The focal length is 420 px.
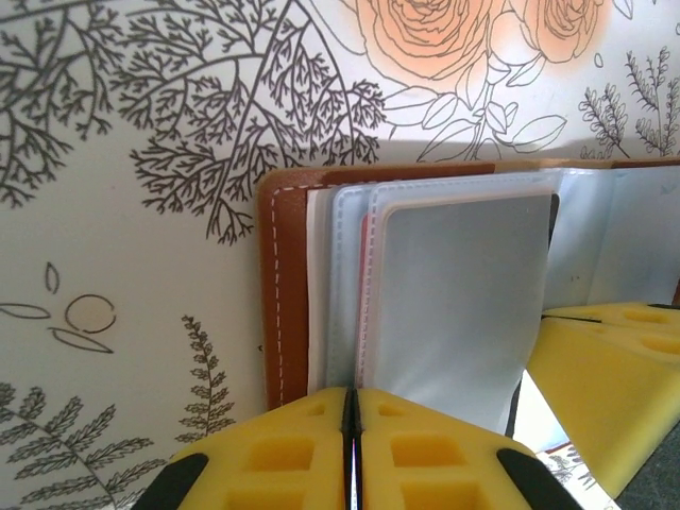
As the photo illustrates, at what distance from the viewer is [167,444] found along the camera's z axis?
0.275 feet

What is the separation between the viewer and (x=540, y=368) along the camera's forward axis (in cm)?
11.4

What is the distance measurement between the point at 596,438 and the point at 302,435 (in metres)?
0.073

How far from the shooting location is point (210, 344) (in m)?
0.082

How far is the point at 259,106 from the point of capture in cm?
7.4

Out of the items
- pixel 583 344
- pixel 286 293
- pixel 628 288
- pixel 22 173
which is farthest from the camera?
pixel 628 288

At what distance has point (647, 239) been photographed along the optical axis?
13.6 centimetres

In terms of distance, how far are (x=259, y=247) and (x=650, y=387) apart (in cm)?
8.7

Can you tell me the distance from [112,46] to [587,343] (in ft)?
0.381

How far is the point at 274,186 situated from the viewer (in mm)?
75

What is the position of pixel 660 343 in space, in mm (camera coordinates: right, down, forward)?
(77, 21, 99)

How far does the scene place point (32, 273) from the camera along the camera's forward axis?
0.065 metres

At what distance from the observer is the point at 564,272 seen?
122 millimetres

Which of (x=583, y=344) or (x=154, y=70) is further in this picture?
(x=583, y=344)

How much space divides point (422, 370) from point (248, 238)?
0.053 metres

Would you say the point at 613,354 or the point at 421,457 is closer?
the point at 421,457

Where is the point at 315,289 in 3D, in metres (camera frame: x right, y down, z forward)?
(-0.006, 0.007, 0.084)
